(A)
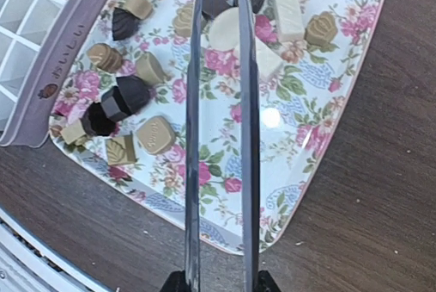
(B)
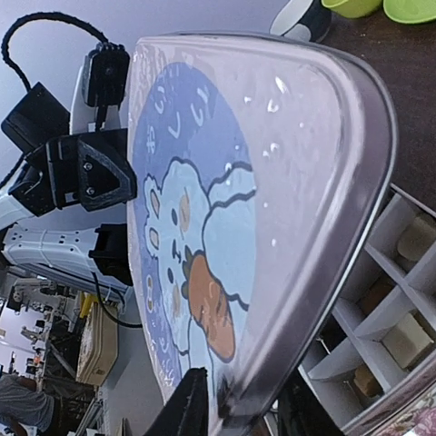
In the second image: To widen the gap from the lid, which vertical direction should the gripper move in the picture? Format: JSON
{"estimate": "down"}
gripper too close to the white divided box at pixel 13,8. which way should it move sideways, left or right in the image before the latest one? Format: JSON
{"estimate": "right"}
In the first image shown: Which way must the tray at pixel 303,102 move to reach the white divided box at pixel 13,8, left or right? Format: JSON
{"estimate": "left"}
